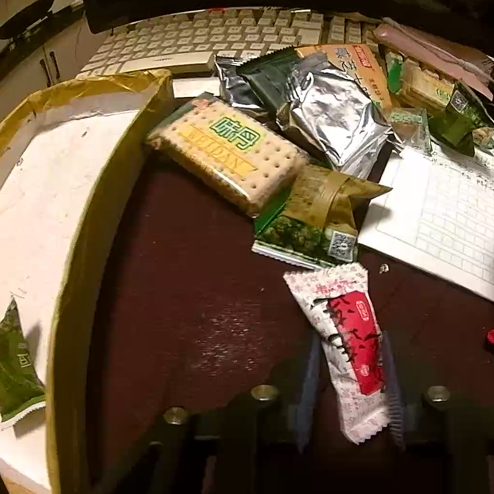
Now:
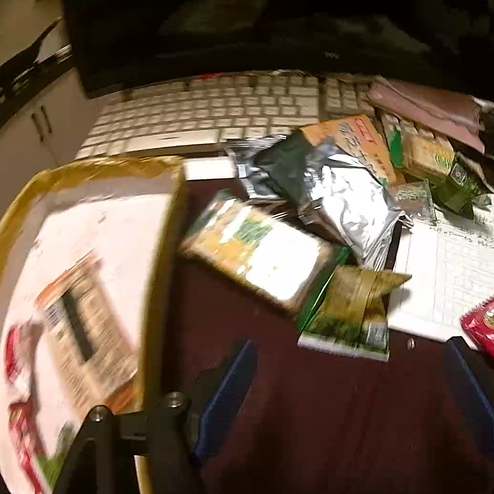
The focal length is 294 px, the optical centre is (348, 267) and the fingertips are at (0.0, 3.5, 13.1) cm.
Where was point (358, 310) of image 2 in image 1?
[320, 212]
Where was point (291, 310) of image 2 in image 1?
[252, 206]
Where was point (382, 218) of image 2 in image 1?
[367, 131]
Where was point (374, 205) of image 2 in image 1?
[359, 117]
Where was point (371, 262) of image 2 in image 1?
[348, 172]
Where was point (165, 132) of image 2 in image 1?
[160, 55]
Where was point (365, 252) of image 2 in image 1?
[341, 161]
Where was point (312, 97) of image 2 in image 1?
[315, 30]
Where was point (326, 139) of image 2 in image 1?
[317, 54]
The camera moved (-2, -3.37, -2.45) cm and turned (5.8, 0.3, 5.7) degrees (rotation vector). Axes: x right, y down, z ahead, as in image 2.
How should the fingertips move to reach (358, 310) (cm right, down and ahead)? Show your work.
Same point in image 1: (320, 212)
Lens distortion: small
Corrected for the turn = (320, 212) rotated by (-5.8, -0.3, -5.7) degrees = (315, 245)
Disparity in y = 245 - 310 = -65 px
Pixels from centre = 245 - 267 = -22 px
Depth = (focal length * move down - pixels from centre * move ahead) / disparity = (294 * (-3.37) - (-22) * (-2.45)) / (-65) = (-990.78 - 53.9) / (-65) = -1044.68 / (-65) = 16.1 cm
Right of the camera = (x - centre x) * depth / focal length = (358 - 348) * 16.1 / 294 = 0.5 cm
Down from the camera = (y - centre y) * depth / focal length = (310 - 267) * 16.1 / 294 = 2.4 cm
From the fingertips = (right, down, depth) - fingertips = (0.5, 2.4, 16.1) - (0.0, 3.5, 13.1) = (0.5, -1.1, 3.0) cm
Between the fingers? no
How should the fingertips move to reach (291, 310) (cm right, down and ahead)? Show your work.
Same point in image 1: (252, 206)
Lens distortion: small
Corrected for the turn = (252, 206) rotated by (-5.8, -0.3, -5.7) degrees = (248, 246)
Disparity in y = 246 - 310 = -64 px
Pixels from centre = 246 - 267 = -21 px
Depth = (focal length * move down - pixels from centre * move ahead) / disparity = (294 * (-3.37) - (-21) * (-2.45)) / (-64) = (-990.78 - 51.45) / (-64) = -1042.23 / (-64) = 16.3 cm
Right of the camera = (x - centre x) * depth / focal length = (291 - 348) * 16.3 / 294 = -3.2 cm
Down from the camera = (y - centre y) * depth / focal length = (310 - 267) * 16.3 / 294 = 2.4 cm
From the fingertips = (right, down, depth) - fingertips = (-3.2, 2.4, 16.3) - (0.0, 3.5, 13.1) = (-3.2, -1.1, 3.2) cm
Between the fingers? no
